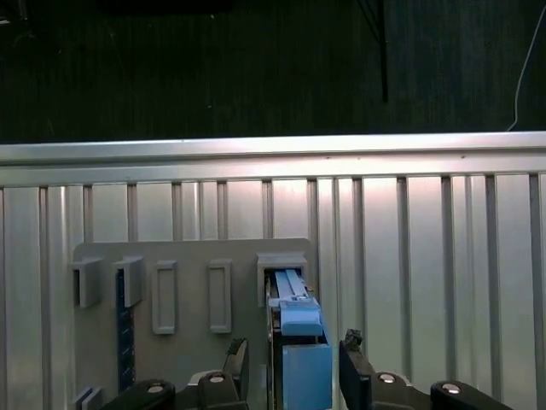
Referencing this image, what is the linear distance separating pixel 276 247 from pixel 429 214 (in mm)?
138

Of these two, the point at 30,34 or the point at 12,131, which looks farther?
the point at 12,131

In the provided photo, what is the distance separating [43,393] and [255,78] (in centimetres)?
101.7

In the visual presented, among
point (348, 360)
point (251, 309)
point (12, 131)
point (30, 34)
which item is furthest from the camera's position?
point (12, 131)

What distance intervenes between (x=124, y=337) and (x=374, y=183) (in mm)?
245

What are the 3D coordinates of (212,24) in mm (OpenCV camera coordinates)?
(-202, -609, 1107)

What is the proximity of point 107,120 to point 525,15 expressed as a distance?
146.3 cm

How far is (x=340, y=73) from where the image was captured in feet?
3.656

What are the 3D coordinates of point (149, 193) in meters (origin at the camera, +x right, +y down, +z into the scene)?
(-0.108, -0.013, 0.294)

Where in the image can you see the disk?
(303, 337)

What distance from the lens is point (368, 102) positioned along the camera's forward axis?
111.6 cm

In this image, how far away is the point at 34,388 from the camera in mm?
292

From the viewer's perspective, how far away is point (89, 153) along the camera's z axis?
0.960 feet

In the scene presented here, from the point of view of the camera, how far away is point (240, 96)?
3.631 ft

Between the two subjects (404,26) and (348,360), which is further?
(404,26)

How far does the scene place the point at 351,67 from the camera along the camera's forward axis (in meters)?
1.116

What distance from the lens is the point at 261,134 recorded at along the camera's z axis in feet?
3.637

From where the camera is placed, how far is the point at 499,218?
29.6cm
